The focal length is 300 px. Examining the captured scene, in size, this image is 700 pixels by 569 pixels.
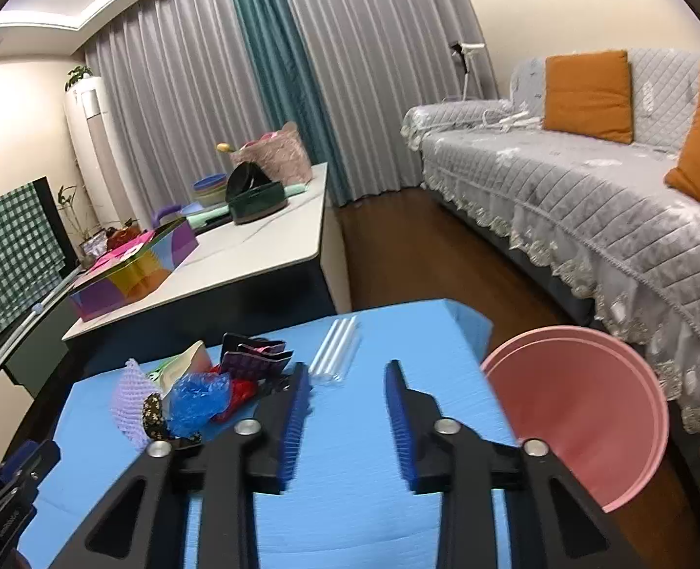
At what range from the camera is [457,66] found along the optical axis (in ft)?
5.38

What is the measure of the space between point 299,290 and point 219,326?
13.3 cm

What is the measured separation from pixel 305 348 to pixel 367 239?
116.3 cm

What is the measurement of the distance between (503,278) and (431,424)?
963mm

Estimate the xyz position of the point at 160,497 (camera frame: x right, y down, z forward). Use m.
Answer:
(-0.042, 0.046, 0.044)

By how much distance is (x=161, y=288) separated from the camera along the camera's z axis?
1.399 feet

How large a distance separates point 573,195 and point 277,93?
1925mm

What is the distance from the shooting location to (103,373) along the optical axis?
0.43 m

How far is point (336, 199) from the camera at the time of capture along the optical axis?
210.1cm

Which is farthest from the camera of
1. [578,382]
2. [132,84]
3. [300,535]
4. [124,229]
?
[132,84]

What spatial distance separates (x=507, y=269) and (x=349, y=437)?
903 millimetres

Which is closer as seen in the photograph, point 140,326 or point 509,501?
point 509,501

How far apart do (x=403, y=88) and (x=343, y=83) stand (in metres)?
0.42

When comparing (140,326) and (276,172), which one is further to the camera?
(276,172)

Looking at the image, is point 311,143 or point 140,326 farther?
point 311,143

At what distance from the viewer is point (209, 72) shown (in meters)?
1.59

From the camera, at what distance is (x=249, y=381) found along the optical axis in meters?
0.30

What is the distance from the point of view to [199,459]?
6.0 cm

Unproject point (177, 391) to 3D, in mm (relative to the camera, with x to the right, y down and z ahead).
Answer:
(-176, 107, 254)

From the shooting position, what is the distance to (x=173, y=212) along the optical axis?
84.8cm

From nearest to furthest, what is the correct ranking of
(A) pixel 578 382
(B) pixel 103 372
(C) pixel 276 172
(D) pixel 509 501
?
(D) pixel 509 501, (A) pixel 578 382, (B) pixel 103 372, (C) pixel 276 172

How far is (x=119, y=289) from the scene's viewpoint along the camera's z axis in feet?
1.30

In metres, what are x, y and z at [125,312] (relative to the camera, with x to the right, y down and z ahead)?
(-0.364, 0.041, 0.387)
